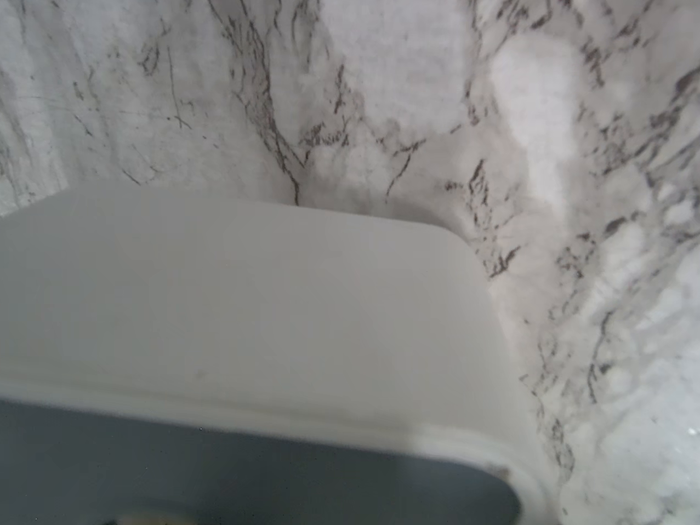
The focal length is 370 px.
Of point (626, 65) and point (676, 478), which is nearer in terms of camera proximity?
point (626, 65)

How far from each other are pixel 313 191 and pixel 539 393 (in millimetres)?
95

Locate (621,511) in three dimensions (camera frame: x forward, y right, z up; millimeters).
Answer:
(114, 89, -76)

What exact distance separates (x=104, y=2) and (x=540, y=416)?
202mm

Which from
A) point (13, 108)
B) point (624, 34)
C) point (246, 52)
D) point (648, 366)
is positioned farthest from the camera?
point (13, 108)

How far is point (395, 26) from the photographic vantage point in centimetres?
9.4

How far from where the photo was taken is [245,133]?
0.130 meters

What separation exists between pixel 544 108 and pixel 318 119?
0.065 meters

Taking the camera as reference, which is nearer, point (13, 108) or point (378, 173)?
point (378, 173)

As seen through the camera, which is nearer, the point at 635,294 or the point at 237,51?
the point at 635,294

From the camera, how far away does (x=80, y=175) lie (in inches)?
7.30

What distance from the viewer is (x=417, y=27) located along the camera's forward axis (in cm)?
9.2

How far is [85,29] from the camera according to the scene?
148 mm

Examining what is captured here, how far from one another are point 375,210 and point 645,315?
80 millimetres

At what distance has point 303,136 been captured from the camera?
0.119 metres

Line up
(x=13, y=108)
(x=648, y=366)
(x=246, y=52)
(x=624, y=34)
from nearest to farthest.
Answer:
(x=624, y=34)
(x=648, y=366)
(x=246, y=52)
(x=13, y=108)

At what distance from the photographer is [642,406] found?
9.9 centimetres

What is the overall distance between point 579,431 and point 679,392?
0.030m

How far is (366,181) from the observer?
0.375 ft

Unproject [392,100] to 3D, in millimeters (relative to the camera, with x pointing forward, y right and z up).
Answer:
(102, 12, 43)

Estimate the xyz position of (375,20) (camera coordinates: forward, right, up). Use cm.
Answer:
(9.6, 0.7, 6.0)

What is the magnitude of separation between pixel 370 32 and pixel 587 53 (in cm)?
5.4

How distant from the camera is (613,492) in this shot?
113 millimetres
